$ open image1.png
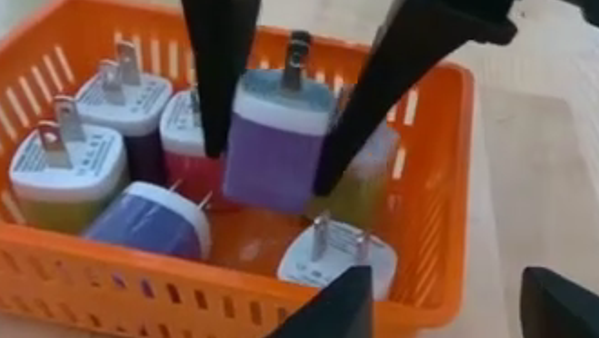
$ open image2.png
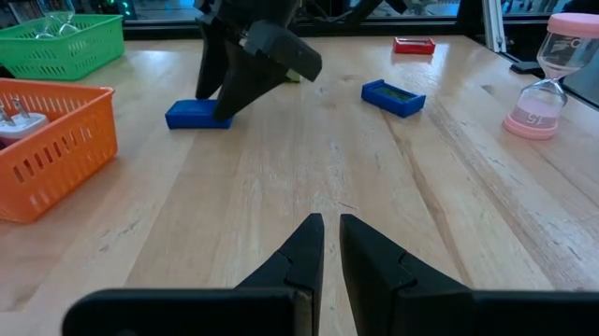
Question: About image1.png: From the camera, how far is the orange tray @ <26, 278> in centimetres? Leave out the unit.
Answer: 16.3

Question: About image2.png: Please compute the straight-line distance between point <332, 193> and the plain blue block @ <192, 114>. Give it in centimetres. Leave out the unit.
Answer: 16.2

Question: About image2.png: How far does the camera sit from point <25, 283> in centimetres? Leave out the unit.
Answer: 16.5

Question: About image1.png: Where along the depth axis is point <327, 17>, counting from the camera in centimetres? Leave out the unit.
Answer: 34.4

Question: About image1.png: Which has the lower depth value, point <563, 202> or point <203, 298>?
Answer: point <203, 298>

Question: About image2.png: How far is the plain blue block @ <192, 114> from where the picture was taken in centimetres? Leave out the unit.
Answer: 29.2

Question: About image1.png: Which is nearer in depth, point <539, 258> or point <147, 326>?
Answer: point <147, 326>

